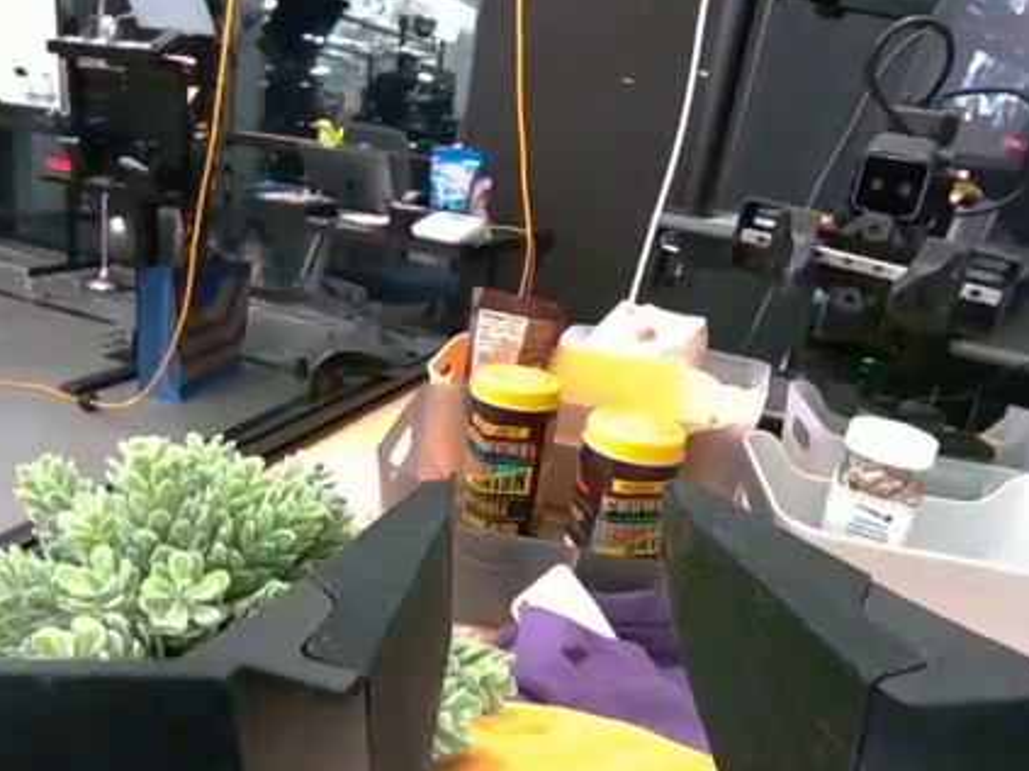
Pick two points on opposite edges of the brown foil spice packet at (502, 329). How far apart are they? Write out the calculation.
Actual size ~ 7.2 cm
Edge pixels: (470, 329), (563, 329)
Apparent size = 563 - 470 = 93 px
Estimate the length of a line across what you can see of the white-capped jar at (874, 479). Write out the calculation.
Actual size ~ 4.6 cm
Edge pixels: (838, 469), (924, 494)
Apparent size = sqrt((924 - 838)**2 + (494 - 469)**2) = 90 px
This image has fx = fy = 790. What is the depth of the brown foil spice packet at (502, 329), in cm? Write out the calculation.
Depth = focal length * actual size / apparent size = 790 * 7.2 / 93 = 61.2 cm
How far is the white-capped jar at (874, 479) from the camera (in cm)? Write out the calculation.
Depth = focal length * actual size / apparent size = 790 * 4.6 / 90 = 40.4 cm
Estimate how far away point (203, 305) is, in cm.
293.8
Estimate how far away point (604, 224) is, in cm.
263.2
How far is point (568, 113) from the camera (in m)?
2.615
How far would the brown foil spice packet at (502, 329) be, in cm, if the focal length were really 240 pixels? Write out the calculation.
Depth = focal length * actual size / apparent size = 240 * 7.2 / 93 = 18.6 cm
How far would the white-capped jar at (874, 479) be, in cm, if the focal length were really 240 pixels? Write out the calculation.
Depth = focal length * actual size / apparent size = 240 * 4.6 / 90 = 12.3 cm
